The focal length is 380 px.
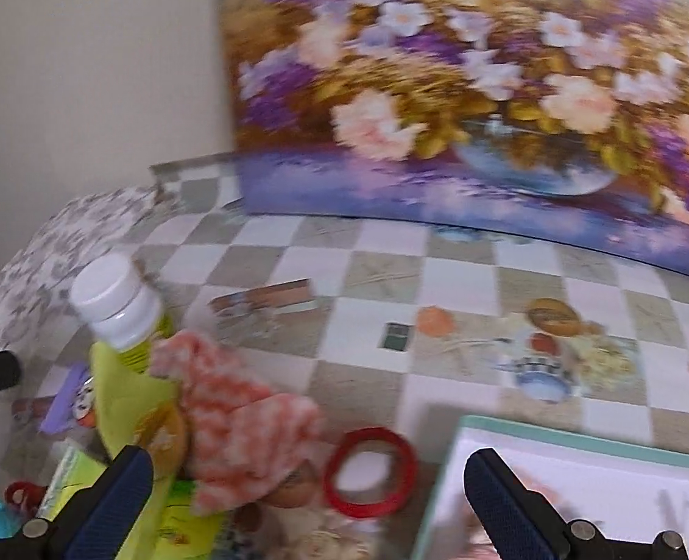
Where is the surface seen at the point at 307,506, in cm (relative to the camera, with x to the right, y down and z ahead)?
(-2.0, 13.2, 18.9)

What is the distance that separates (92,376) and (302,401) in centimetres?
14.5

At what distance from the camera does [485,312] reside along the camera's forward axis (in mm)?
283

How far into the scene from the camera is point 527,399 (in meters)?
0.226

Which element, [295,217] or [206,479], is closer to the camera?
[206,479]

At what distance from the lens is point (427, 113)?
32.4 centimetres

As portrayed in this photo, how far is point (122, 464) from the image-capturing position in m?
0.076

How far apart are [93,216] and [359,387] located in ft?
1.766

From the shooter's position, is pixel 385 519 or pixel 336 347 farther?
pixel 336 347

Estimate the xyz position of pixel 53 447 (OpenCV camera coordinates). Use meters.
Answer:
(-0.245, 0.133, 0.220)

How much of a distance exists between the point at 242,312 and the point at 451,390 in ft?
0.598

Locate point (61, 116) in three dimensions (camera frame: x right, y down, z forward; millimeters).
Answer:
(-504, -335, 502)

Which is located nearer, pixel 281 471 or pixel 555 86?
pixel 281 471

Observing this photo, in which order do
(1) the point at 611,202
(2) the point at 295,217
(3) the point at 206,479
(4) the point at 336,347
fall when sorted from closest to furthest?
(3) the point at 206,479 < (4) the point at 336,347 < (1) the point at 611,202 < (2) the point at 295,217

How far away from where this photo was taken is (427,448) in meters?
0.210

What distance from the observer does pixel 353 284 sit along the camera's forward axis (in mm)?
321

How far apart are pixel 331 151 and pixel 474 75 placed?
162 mm

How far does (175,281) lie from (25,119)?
615 millimetres

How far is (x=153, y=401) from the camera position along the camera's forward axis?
0.719 ft

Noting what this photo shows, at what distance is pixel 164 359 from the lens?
8.91 inches

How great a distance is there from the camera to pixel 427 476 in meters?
0.197

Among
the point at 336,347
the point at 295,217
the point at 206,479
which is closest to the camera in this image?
the point at 206,479

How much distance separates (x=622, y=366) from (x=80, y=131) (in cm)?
82.4
